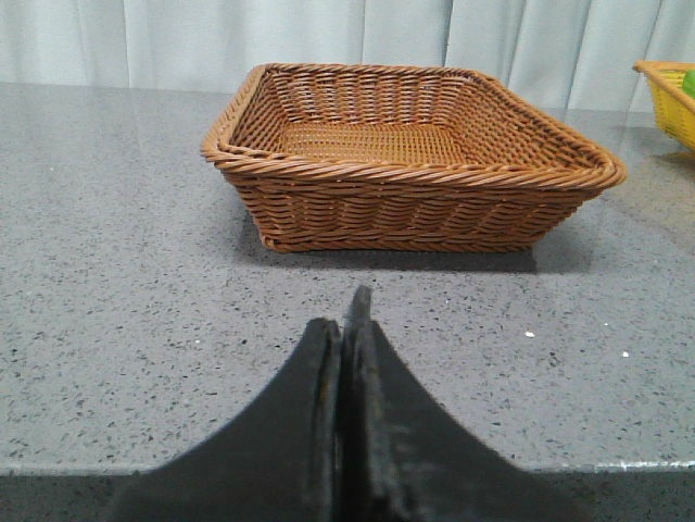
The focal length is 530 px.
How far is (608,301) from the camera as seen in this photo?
0.294 m

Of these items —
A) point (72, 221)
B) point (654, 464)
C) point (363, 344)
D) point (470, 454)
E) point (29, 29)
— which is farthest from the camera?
point (29, 29)

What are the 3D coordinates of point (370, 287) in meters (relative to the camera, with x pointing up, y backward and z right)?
(-0.028, -0.293, 0.012)

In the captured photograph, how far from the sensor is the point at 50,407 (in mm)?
203

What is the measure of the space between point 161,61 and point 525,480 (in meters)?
0.751

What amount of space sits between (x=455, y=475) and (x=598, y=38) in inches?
31.68

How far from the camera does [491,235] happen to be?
0.320 metres

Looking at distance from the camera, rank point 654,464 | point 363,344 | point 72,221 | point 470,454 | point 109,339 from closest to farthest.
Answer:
point 470,454
point 363,344
point 654,464
point 109,339
point 72,221

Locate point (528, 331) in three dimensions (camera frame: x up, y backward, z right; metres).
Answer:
(-0.046, -0.264, 0.089)

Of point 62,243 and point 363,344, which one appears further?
point 62,243

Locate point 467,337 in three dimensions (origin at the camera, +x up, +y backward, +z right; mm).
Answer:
(-48, -257, 57)

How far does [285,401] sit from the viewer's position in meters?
0.081

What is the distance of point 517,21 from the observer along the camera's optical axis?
28.28 inches

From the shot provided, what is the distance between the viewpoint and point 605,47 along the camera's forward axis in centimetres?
73.8

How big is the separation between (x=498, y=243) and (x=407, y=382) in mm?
256

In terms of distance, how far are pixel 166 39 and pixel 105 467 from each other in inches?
25.14

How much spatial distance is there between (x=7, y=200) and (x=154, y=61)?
0.397 meters

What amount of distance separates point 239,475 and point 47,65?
801 mm

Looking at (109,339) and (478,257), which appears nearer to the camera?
(109,339)

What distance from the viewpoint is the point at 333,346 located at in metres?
0.109

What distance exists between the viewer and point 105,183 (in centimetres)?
41.5

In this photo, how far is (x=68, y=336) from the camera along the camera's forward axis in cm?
24.2

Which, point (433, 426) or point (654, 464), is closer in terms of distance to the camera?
point (433, 426)
